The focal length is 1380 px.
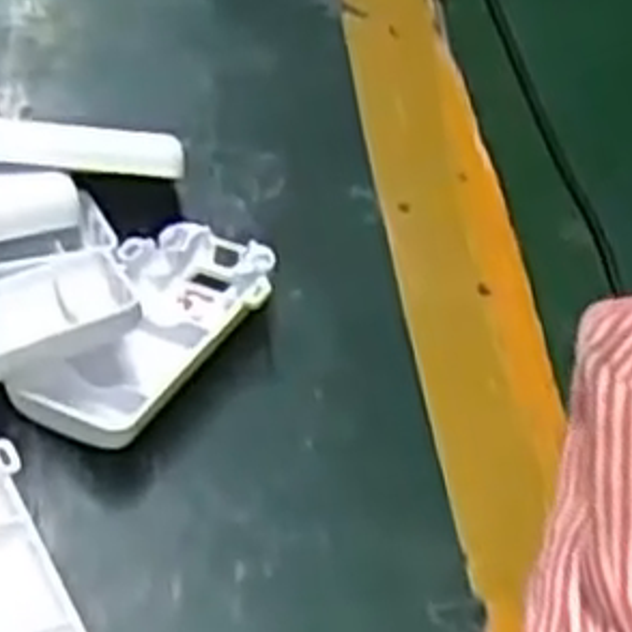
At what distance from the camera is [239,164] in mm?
503

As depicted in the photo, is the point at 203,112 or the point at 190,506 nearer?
the point at 190,506

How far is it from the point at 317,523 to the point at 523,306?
4.73 inches

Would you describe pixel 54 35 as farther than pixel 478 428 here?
Yes

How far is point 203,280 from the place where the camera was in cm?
45.1

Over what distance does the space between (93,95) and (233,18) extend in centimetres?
9.0

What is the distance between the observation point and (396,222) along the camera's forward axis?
49.4 cm

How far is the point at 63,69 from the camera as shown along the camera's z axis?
1.743 feet

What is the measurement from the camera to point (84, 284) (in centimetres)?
42.1

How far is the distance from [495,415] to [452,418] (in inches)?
0.55

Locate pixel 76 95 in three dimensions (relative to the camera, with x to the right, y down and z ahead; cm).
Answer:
(-9.1, -8.4, 51.6)

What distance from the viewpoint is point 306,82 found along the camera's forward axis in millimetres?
549

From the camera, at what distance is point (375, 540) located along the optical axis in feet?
1.277

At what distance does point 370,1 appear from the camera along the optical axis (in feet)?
1.942

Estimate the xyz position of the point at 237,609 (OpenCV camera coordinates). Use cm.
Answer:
(-2.1, 7.7, 36.5)

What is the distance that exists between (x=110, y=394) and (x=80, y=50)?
20.2cm

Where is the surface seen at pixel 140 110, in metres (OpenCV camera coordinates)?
(-0.067, -0.078, 0.519)

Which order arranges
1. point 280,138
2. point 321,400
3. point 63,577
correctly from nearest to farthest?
point 63,577 < point 321,400 < point 280,138

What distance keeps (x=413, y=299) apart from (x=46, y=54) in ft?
0.637

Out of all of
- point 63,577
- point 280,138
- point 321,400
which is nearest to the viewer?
point 63,577

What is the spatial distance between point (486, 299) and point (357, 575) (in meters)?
0.125

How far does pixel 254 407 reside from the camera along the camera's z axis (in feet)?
1.383
